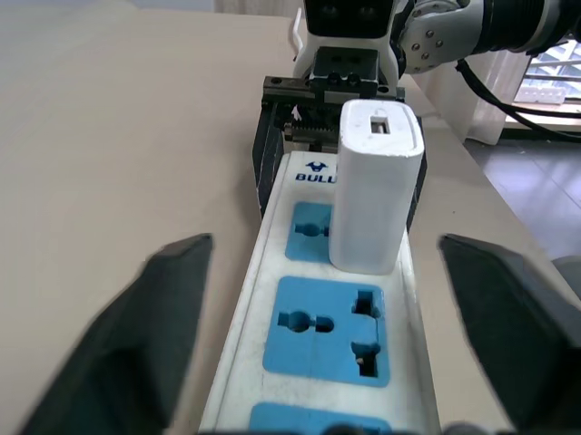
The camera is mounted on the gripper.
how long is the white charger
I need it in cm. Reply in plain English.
around 5.9 cm
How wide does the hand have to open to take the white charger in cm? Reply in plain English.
Approximately 2.3 cm.
